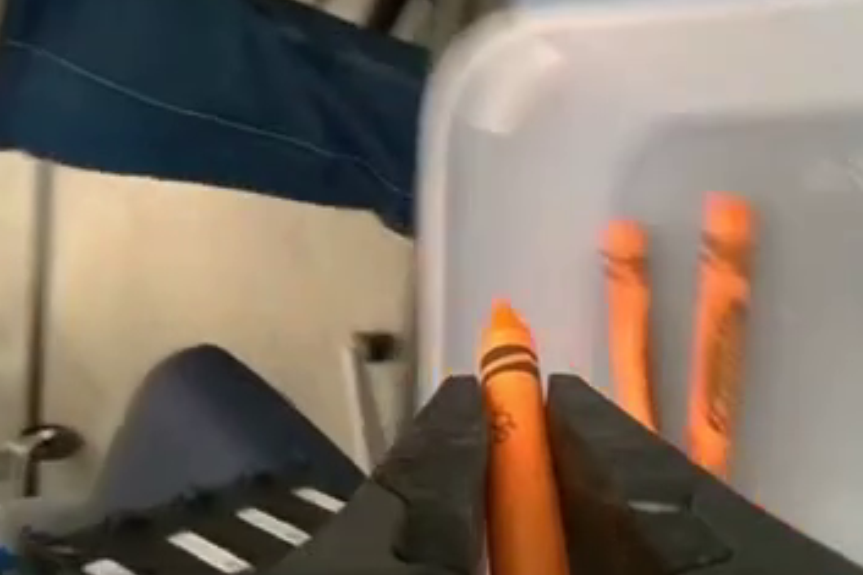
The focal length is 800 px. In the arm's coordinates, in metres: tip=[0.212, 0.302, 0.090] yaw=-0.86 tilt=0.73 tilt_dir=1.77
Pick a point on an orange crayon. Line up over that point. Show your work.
Orange crayon: at (512, 500)
Where the gripper would land: (718, 353)
Offset right in the image ~ 0.012 m, ignoring height (the point only appears left of the landing spot because of the viewpoint)
Offset up in the image ~ -0.005 m
Image right, in the arm's axes = (cos(yaw), sin(yaw)) = (cos(-0.86), sin(-0.86)) = (0.652, -0.758)
Image up, in the arm's axes = (-sin(yaw), cos(yaw)) = (0.758, 0.652)
Move = offset right * image right + offset up * image up = 0.012 * (0.652, -0.758) + (-0.005) * (0.758, 0.652) = (0.004, -0.012) m
Target = tip + move = (0.212, 0.302) + (0.004, -0.012) = (0.216, 0.290) m
Distance to move = sqrt(0.004**2 + (-0.012)**2) = 0.013 m
Already lined up (within 0.02 m)? 0.013 < 0.02, so yes
